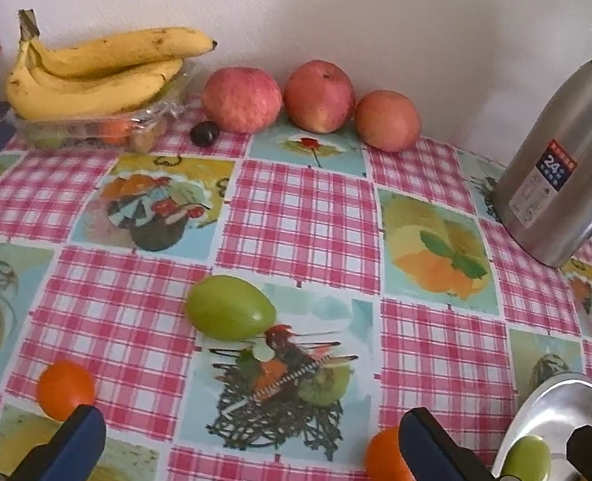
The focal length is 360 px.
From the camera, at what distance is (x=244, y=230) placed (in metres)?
0.268

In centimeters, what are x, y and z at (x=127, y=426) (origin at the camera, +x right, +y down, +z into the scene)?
(-9.6, 10.5, 16.5)

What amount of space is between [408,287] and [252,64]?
293 millimetres

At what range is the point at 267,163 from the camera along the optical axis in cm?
32.3

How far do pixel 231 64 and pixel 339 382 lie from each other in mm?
350

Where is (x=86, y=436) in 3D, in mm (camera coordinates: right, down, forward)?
(-58, 54, 75)

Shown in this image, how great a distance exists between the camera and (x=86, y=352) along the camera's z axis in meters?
0.188

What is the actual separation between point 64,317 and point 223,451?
0.140 m

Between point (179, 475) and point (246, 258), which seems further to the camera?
point (246, 258)

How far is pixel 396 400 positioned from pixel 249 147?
259 mm

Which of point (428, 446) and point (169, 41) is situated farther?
point (169, 41)

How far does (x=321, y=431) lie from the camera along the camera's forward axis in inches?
7.36

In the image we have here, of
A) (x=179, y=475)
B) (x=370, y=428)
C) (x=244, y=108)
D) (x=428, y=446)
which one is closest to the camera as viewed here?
(x=428, y=446)

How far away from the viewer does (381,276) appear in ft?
0.866

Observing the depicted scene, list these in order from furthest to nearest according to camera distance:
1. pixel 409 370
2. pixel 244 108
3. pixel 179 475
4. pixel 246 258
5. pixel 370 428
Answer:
pixel 244 108 > pixel 246 258 > pixel 409 370 > pixel 370 428 > pixel 179 475

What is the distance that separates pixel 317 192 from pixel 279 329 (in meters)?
0.133

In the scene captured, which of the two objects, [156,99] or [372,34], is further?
[372,34]

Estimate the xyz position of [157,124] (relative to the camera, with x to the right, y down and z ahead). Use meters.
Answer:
(-0.123, -0.112, 0.298)

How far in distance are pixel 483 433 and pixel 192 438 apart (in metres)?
0.201

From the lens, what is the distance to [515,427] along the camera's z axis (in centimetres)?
17.4

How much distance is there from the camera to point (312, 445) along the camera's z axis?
0.592ft

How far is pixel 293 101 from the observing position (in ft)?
1.150

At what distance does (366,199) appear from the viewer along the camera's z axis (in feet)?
1.026
